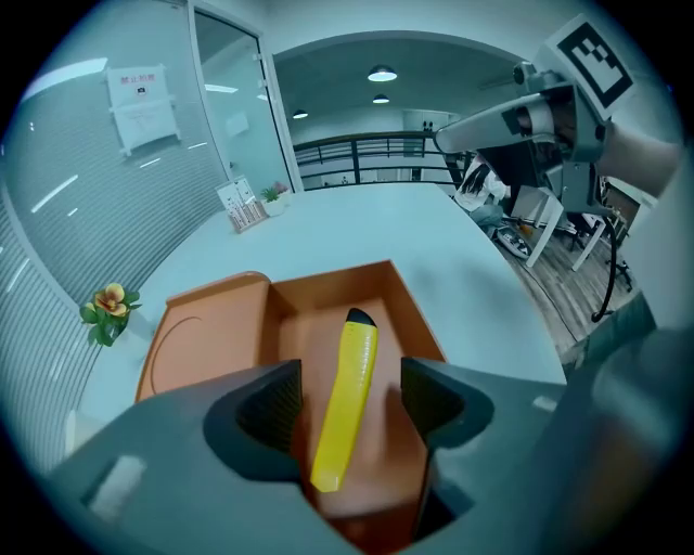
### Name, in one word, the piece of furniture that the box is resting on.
Table

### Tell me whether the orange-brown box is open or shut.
The box is open.

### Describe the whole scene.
A gripper reaches over an open orange-brown box on a pale table, with a long yellow object with a dark end between its jaws. Small potted plants stand on the table beside a glass partition with a sign on it. Behind are a dark railing, ceiling lamps and, to the right, mechanical equipment with a black-and-white marker.

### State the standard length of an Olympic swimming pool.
An Olympic swimming pool is 50 metres long.

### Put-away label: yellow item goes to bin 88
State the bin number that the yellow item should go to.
The yellow item should go to bin 88.

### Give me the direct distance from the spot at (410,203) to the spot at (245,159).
Estimated: 200.9cm.

